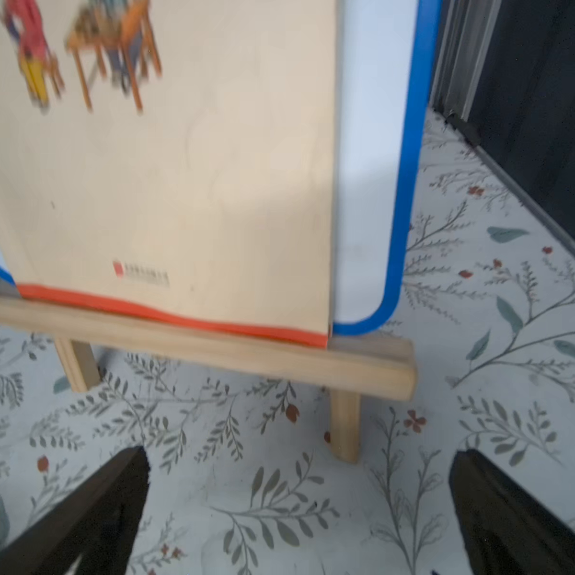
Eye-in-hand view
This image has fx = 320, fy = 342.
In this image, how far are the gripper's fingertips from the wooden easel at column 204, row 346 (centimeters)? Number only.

6.7

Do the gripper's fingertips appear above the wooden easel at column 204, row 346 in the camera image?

no

